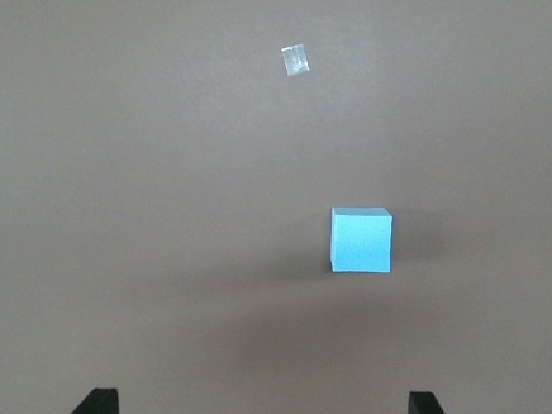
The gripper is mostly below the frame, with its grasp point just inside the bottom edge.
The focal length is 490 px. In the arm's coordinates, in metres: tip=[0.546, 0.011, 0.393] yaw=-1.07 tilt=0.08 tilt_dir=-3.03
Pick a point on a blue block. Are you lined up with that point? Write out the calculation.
Blue block: at (361, 229)
Where the gripper would land: (297, 216)
Gap right in the image ≈ 0.065 m
Gap up in the image ≈ -0.006 m
Image right, in the arm's axes = (cos(yaw), sin(yaw)) = (cos(-1.07), sin(-1.07)) = (0.480, -0.877)
Image up, in the arm's axes = (-sin(yaw), cos(yaw)) = (0.877, 0.480)
Move = gap right × image right + gap up × image up = 0.065 × (0.480, -0.877) + (-0.006) × (0.877, 0.480) = (0.026, -0.060) m
New position = tip + move = (0.546, 0.011) + (0.026, -0.060) = (0.572, -0.049) m
Distance to move = √(0.026² + (-0.060)²) = 0.065 m
Lined up (within 0.02 m)? 0.065 ≥ 0.02, so no
